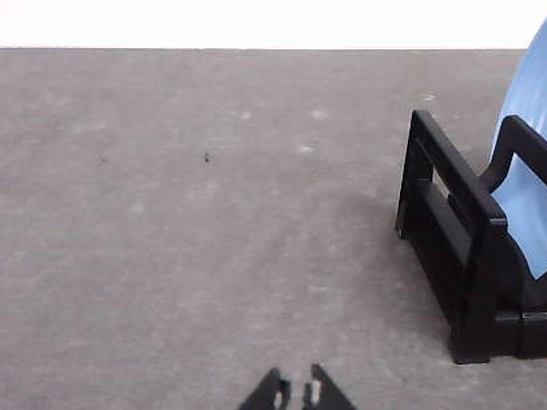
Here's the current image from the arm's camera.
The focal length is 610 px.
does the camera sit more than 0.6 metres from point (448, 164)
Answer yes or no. no
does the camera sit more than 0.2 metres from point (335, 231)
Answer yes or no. yes
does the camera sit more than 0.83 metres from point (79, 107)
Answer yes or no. no
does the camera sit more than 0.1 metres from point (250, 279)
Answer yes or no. yes
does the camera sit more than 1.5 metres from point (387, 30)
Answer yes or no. no
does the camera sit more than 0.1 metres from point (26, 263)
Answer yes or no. yes
